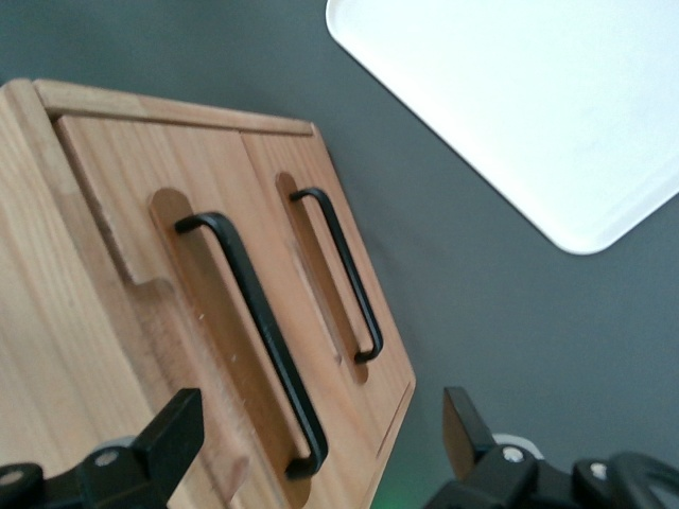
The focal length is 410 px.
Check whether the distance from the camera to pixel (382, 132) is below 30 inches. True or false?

True.

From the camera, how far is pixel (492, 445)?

The depth is 4.0 inches.

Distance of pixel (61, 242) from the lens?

Roughly 7.3 inches from the viewpoint.

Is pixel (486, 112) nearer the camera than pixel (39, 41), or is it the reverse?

Pixel (486, 112) is the nearer one.

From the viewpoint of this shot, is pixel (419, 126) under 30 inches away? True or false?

True.

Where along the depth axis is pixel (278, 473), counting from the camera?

Somewhere near 9.5 inches.

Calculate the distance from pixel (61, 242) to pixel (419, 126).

13.9 inches or so.

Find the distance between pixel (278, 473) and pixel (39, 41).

Just about 27.9 inches.

